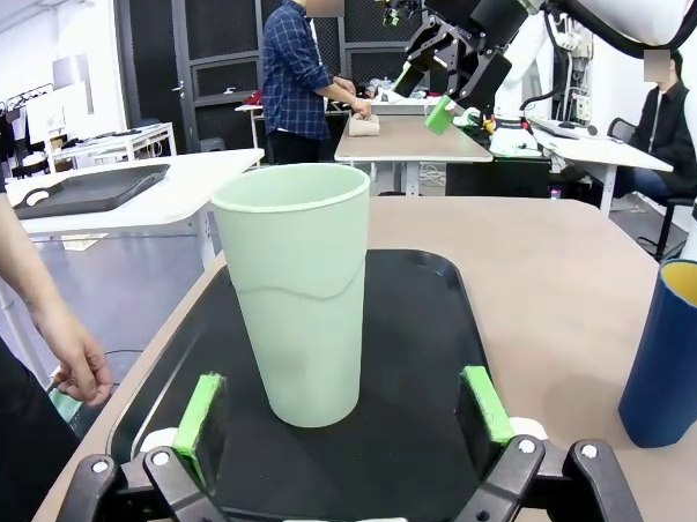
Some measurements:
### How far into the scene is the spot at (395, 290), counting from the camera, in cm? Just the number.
42.8

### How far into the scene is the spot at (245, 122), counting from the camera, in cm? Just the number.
475.1

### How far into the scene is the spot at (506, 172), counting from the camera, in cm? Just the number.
156.1

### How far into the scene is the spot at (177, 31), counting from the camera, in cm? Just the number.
421.3

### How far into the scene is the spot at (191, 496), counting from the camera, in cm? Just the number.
7.9

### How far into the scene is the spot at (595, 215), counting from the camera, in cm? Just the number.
62.2

